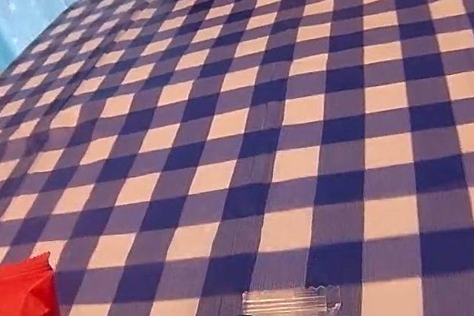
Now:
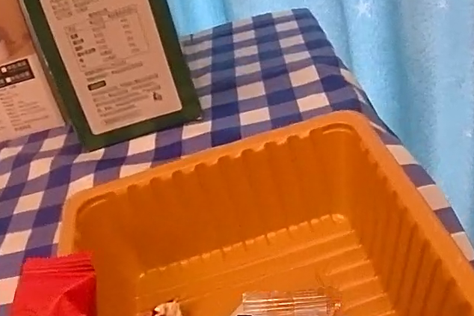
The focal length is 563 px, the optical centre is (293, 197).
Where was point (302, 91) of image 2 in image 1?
out of view
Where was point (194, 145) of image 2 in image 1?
out of view
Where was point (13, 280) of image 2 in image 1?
[398, 86]
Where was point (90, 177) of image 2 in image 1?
out of view
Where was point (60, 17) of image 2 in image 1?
out of view
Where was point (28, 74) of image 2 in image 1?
out of view
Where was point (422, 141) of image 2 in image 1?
out of view
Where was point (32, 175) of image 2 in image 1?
out of view
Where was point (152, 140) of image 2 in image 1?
out of view
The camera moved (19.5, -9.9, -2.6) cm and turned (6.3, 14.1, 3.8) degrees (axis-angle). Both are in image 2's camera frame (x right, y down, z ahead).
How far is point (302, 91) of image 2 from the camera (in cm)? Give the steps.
Match in image 1: out of view, so can't triangulate
Depth ~ 53.5 cm
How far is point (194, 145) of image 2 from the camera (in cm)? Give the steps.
Match in image 1: out of view, so can't triangulate
Depth ~ 49.4 cm
